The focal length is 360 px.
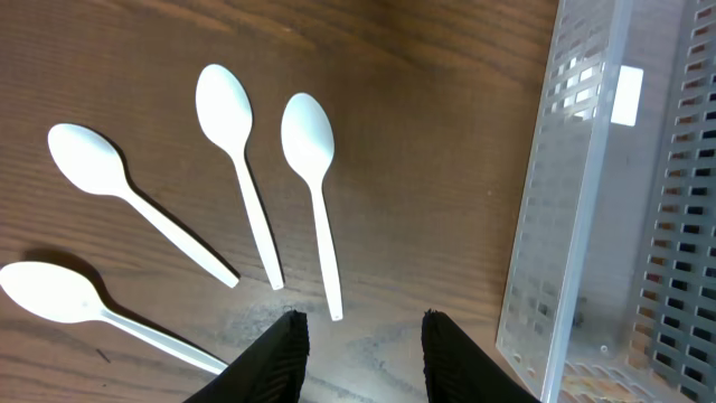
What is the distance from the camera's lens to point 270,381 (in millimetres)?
67

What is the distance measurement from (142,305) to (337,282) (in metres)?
0.14

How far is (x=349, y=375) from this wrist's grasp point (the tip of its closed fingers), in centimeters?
20.8

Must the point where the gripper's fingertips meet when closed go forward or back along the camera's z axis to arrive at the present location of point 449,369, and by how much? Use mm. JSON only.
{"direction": "back", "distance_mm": 25}

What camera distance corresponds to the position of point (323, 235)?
0.27 meters

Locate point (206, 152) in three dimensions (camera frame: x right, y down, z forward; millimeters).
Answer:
(-113, -36, 265)

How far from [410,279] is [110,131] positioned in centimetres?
24.5

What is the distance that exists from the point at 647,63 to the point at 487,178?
162mm

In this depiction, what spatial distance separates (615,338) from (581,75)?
8.38 inches

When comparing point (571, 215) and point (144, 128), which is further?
point (144, 128)

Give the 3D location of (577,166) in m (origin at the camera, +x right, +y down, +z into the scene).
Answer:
(0.125, -0.021, 0.208)

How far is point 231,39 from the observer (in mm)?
265

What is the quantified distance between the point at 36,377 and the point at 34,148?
0.542 ft

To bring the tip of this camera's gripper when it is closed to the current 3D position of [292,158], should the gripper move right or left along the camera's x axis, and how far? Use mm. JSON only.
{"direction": "left", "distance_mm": 49}

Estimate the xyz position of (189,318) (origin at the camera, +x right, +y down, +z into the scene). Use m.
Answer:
(-0.126, 0.086, 0.267)

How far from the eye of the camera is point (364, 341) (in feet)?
0.91

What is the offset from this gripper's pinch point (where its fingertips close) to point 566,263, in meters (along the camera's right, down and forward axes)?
(0.115, 0.000, 0.105)

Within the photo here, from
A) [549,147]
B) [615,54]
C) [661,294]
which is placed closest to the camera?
[615,54]

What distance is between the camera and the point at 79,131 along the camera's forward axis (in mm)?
256

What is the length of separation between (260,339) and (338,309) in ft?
0.68

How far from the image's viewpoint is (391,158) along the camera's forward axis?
0.28 m

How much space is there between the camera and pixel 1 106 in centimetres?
25.4

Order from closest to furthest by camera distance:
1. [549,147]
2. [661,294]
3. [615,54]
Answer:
[615,54] < [549,147] < [661,294]

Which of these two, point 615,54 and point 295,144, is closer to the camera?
point 615,54

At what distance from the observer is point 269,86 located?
268 mm

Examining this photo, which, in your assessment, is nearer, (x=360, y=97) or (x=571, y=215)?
(x=571, y=215)

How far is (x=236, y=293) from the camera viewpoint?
269mm
